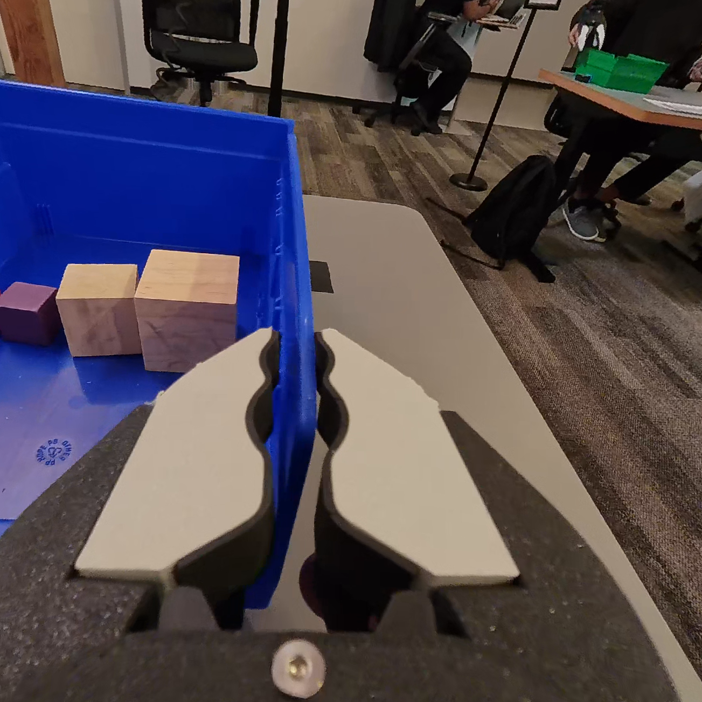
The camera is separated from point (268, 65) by 3.78 m.
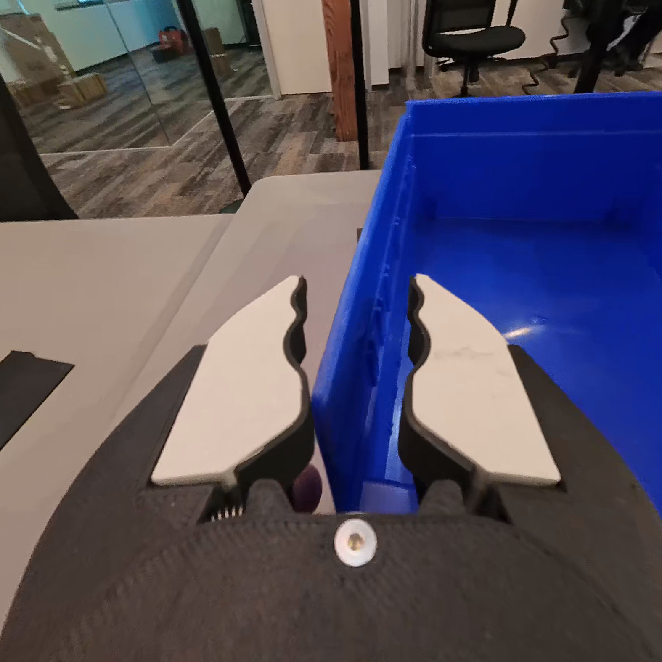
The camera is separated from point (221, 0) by 3.83 m.
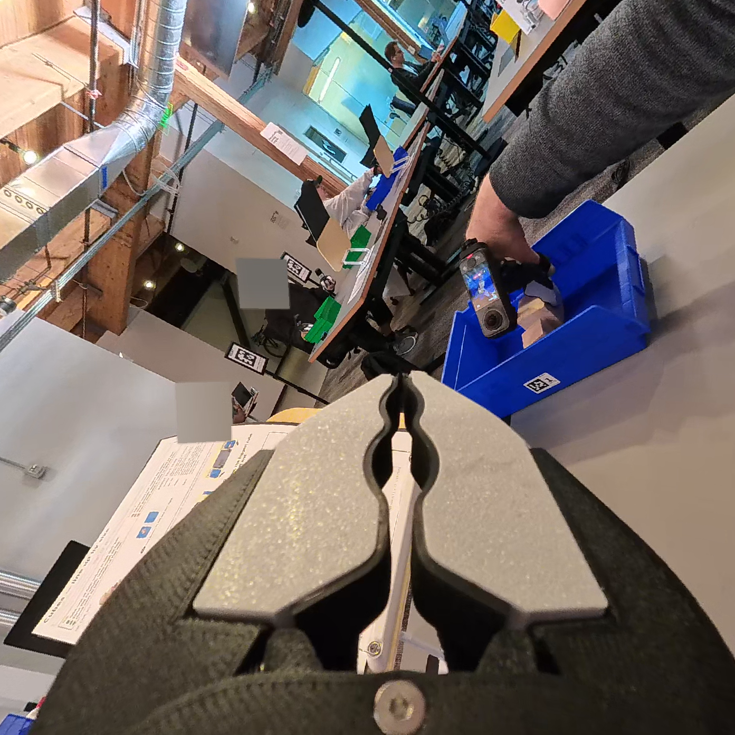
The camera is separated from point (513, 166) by 0.50 m.
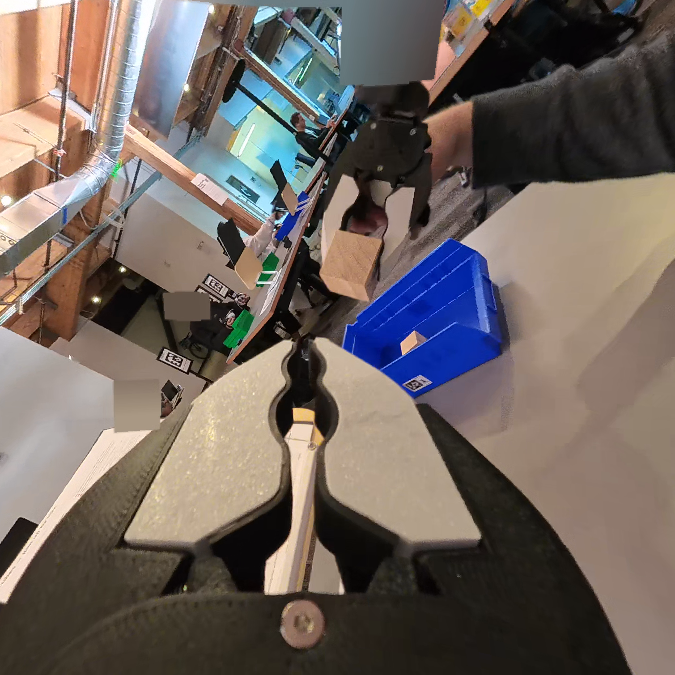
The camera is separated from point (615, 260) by 0.49 m.
